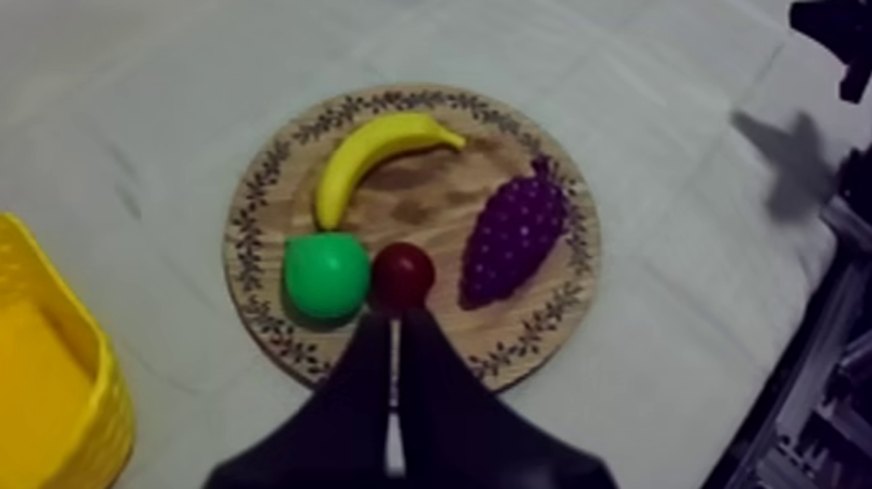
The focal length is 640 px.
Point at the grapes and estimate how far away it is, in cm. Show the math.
Position in the image: (514, 237)
Edge pixels: (463, 304), (552, 180)
Size in pixels = sqrt((552 - 463)^2 + (304 - 180)^2) = 153 px
Physical size ≈ 12.7 cm
Distance = focal length * physical size / size in pixels = 640 * 12.7 / 153 = 53.1 cm
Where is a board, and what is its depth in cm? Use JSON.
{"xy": [569, 319], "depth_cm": 49.1}
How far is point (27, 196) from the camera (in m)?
0.592
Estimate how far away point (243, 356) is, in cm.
49.7
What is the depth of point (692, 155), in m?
0.594
